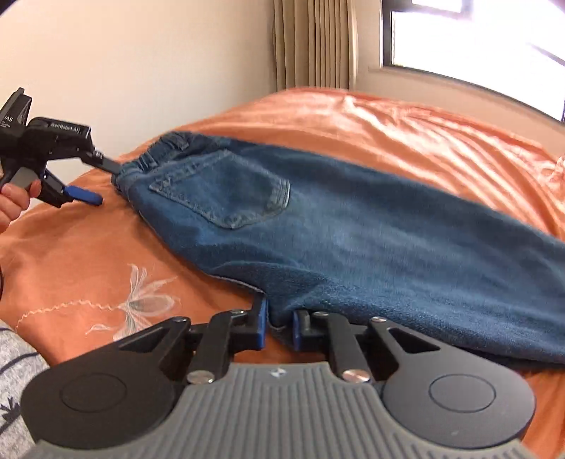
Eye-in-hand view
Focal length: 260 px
| the spot at pixel (447, 137) distance from viewpoint | 51.9 centimetres. |
| more remote of the spot at pixel (171, 185) and the spot at pixel (230, 28) | The spot at pixel (230, 28). |
| true distance the spot at pixel (249, 253) to the spot at pixel (328, 93) | 91.3 centimetres. |
| depth reading for the spot at pixel (133, 340) | 6.9 centimetres. |
| the spot at pixel (110, 430) camera range | 3.3 centimetres. |
